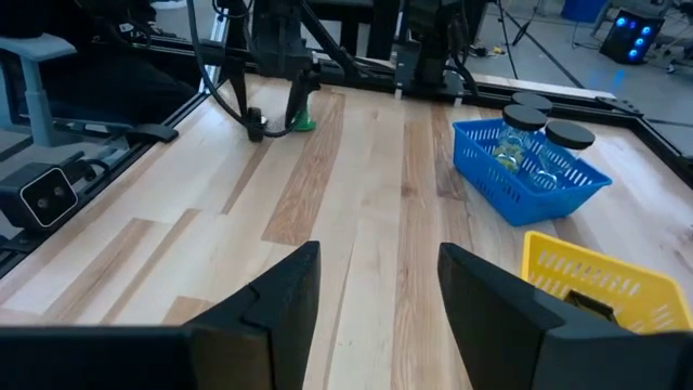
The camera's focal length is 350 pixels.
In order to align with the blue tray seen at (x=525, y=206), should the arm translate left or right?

The blue tray seen at (x=525, y=206)? right.

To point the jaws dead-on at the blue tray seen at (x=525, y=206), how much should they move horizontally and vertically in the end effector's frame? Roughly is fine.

Go 17 centimeters right and 8 centimeters down.

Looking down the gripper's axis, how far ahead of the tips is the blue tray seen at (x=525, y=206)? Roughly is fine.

It's 24 centimeters.

